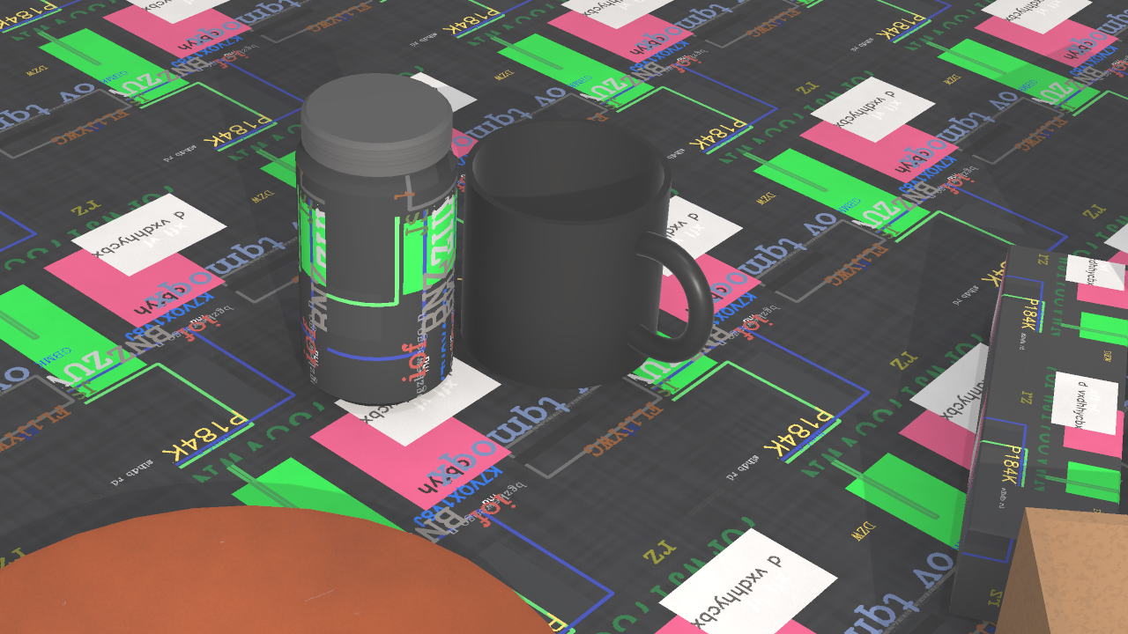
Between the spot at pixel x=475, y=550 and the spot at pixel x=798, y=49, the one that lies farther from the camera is the spot at pixel x=798, y=49.
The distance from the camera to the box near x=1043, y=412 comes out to 750 mm.
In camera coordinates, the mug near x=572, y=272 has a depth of 781 mm.
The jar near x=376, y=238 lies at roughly 745 mm from the camera.
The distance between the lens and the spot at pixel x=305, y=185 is 748 mm.
